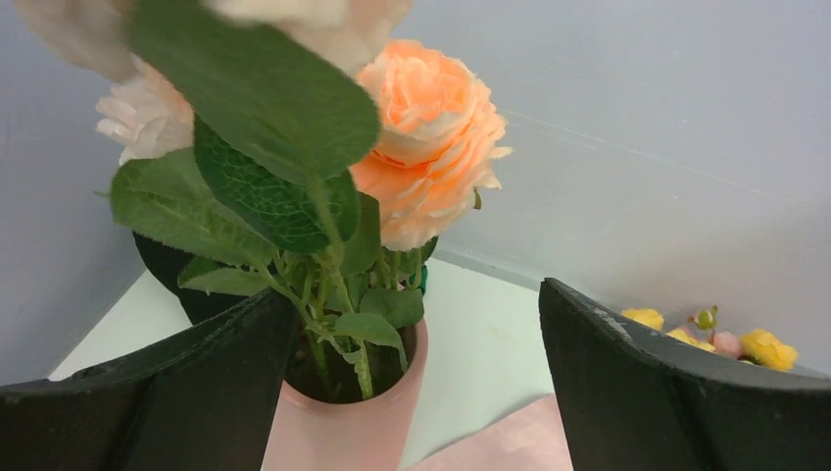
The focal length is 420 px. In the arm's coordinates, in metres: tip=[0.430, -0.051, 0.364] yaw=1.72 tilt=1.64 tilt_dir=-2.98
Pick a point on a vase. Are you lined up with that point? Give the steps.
Vase: at (337, 432)
Spot straight below the gripper: (383, 387)
Error right in the image ≈ -0.019 m
Error up in the image ≈ -0.017 m
Image right, in the arm's axes = (cos(yaw), sin(yaw)) = (cos(1.72), sin(1.72)) = (-0.149, 0.989)
Image up, in the arm's axes = (-sin(yaw), cos(yaw)) = (-0.989, -0.149)
Move = error right · image right + error up · image up = -0.019 · (-0.149, 0.989) + (-0.017) · (-0.989, -0.149) = (0.020, -0.016) m
New position = tip + move = (0.430, -0.051) + (0.020, -0.016) = (0.450, -0.067) m
Length of the move = √(0.020² + (-0.016)²) = 0.026 m
Lined up (within 0.02 m)? 0.026 ≥ 0.02, so no
